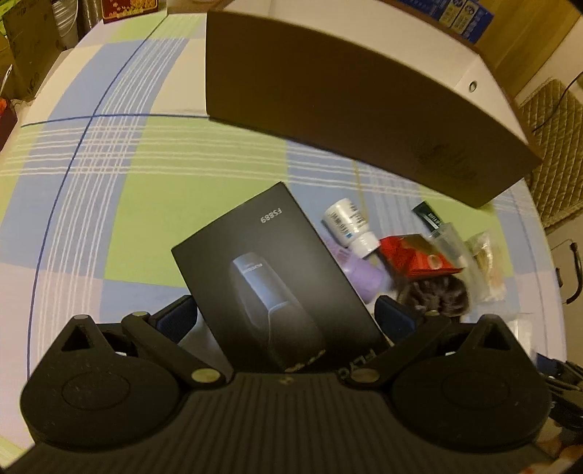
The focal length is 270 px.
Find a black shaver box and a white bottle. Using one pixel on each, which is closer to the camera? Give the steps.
Black shaver box: at (274, 298), depth ≈ 14.0 cm
White bottle: at (345, 221), depth ≈ 20.5 cm
Depths: 14.0 < 20.5
Closer to the camera: black shaver box
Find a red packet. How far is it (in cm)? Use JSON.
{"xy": [414, 257], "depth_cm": 18.0}
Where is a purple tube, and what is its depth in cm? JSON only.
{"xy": [363, 275], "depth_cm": 18.3}
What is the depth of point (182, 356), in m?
0.068
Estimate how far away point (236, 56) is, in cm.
18.0
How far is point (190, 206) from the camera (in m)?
0.211
